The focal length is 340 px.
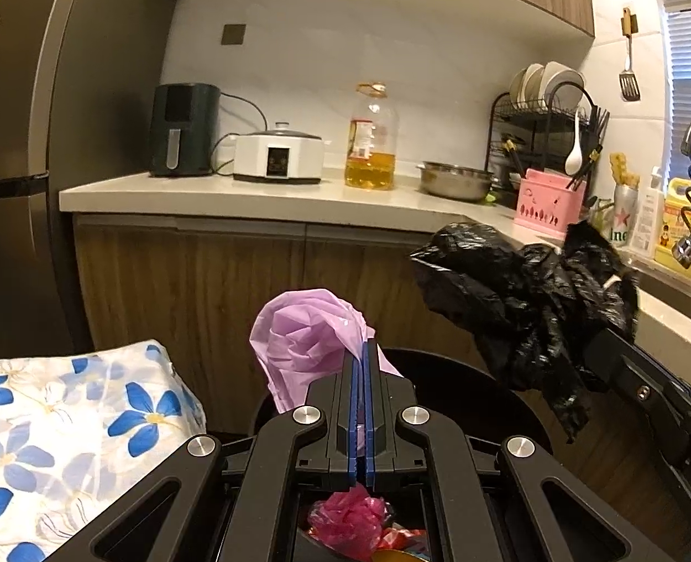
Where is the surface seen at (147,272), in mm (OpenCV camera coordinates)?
(-468, -16, 698)

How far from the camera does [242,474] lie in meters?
0.067

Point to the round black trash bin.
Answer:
(495,389)

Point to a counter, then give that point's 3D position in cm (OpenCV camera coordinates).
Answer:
(310, 197), at (-7.1, -16.8, 66.6)

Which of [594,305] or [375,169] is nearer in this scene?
[594,305]

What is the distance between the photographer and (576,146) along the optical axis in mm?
745

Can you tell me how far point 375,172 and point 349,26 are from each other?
0.618m

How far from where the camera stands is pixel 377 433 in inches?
3.07

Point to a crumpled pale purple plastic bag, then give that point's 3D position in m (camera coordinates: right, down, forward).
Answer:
(305, 336), at (-0.017, 0.023, 0.139)

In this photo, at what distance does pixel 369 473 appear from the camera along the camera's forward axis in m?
0.068

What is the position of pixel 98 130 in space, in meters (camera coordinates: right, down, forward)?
(-0.710, -0.413, 0.695)

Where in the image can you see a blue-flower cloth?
(51,430)

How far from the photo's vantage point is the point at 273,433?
75 millimetres

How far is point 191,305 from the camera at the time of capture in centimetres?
73.7

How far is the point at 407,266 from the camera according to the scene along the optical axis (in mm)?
751

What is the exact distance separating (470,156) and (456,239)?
126.4cm

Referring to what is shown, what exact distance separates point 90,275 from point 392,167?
93.0cm

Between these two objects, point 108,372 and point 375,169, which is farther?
point 375,169

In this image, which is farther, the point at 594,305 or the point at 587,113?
the point at 587,113

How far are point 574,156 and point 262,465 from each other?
1.032 metres

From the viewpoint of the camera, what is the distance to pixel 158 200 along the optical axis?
628mm
